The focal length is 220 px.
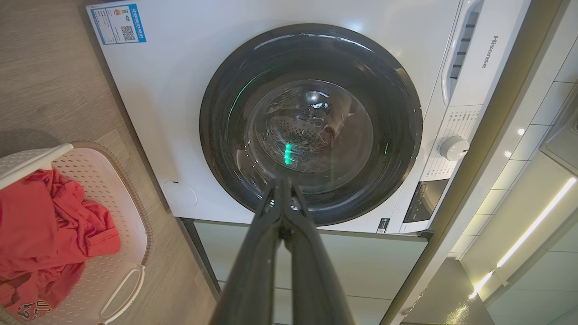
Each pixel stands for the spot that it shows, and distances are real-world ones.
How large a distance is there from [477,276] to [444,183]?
117.9 centimetres

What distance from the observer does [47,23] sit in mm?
375

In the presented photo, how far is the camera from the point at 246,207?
0.59 metres

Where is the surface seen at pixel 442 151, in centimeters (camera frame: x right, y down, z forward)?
(33.1, -0.8, 47.0)

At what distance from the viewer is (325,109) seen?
47.4 centimetres

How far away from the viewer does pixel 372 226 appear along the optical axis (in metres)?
0.64

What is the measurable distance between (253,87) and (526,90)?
0.49 metres

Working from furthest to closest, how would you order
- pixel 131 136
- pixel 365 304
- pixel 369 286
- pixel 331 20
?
pixel 365 304 > pixel 369 286 > pixel 131 136 > pixel 331 20

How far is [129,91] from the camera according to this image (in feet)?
1.66

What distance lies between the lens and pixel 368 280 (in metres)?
0.82

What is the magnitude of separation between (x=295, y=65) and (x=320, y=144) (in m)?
0.19

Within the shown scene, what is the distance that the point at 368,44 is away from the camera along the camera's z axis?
0.35 metres

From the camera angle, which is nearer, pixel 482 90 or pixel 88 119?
pixel 482 90

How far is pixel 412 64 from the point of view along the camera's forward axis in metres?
0.39

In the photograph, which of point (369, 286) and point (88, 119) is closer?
point (88, 119)

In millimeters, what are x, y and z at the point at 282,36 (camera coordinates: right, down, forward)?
(-9, -201, 372)

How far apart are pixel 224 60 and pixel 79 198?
374mm

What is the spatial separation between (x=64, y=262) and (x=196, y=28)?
19.15 inches

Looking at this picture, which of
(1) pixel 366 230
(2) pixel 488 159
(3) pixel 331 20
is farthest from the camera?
(1) pixel 366 230

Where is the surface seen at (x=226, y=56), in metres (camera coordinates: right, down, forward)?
(-0.118, -0.192, 0.427)

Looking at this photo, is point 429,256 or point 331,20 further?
point 429,256

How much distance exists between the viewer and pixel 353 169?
21.20 inches

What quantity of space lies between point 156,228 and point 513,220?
4.937 ft
